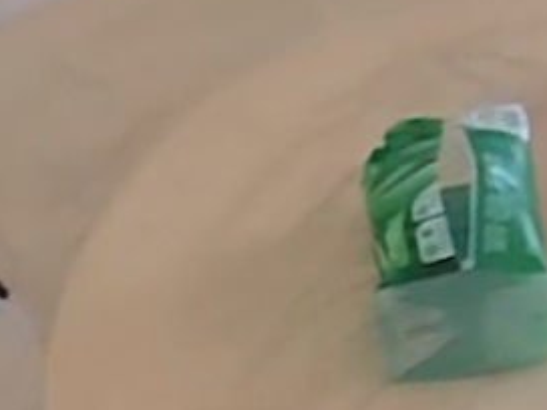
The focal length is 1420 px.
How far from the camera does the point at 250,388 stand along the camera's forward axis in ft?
2.616

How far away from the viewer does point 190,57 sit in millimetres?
1117

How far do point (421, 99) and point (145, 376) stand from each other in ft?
0.906

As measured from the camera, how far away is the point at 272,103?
1000 mm

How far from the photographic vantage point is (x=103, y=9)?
4.030 ft

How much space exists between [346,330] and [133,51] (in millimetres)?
422

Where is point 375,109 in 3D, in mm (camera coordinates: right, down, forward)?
(68, -64, 949)

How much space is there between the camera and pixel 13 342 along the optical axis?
860mm

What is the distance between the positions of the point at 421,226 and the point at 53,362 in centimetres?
23.8

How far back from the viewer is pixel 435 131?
2.644 ft

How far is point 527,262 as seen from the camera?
73.3 cm

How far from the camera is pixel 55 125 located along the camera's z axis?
1.080 metres

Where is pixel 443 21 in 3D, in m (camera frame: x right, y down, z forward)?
(0.127, -0.138, 1.051)

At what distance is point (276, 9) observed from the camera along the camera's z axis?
1.143 m

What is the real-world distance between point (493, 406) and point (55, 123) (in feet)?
1.558

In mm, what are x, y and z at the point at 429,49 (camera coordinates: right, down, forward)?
(112, -112, 1011)

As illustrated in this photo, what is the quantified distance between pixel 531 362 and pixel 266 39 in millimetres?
441
